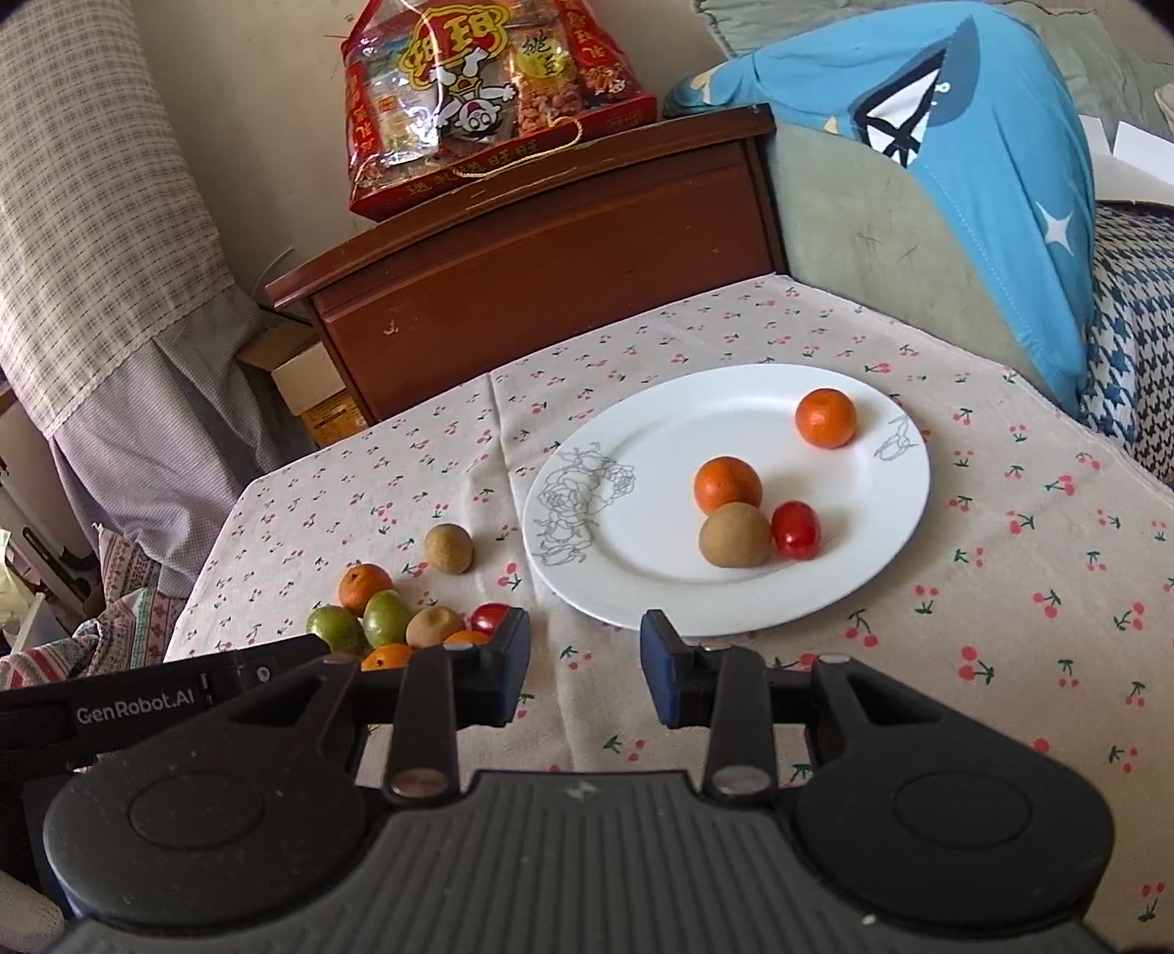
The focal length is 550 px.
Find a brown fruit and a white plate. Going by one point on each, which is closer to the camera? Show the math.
Brown fruit: pixel (735, 534), depth ≈ 21.0 cm
White plate: pixel (613, 521), depth ≈ 27.5 cm
Comparison: 21.0 < 27.5
Closer to the camera: brown fruit
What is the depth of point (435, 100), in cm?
51.2
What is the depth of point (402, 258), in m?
0.44
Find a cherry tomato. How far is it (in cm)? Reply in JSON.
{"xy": [792, 521], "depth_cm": 20.7}
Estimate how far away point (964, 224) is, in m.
0.22
